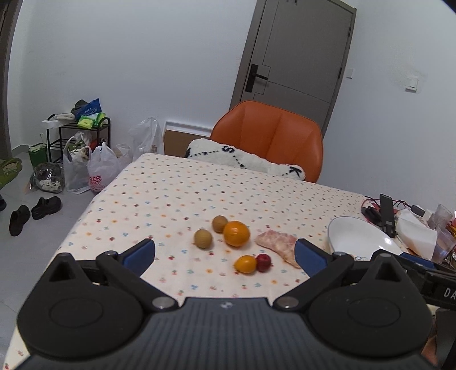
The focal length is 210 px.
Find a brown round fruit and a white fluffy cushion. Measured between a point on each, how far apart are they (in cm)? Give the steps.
Brown round fruit: pixel (203, 238), depth ≈ 28.5 cm
White fluffy cushion: pixel (201, 149), depth ≈ 82.5 cm
Difference in the image plane ≈ 23.6 cm
Depth difference = 82.5 - 28.5 = 54.0 cm
Straight-line distance = √(difference in the image plane² + depth difference²) = √(23.6² + 54.0²) = 58.9 cm
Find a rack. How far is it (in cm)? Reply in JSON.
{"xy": [59, 144], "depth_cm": 157.4}
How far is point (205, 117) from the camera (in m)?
1.667
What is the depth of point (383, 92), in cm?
101.3
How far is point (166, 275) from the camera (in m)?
0.237
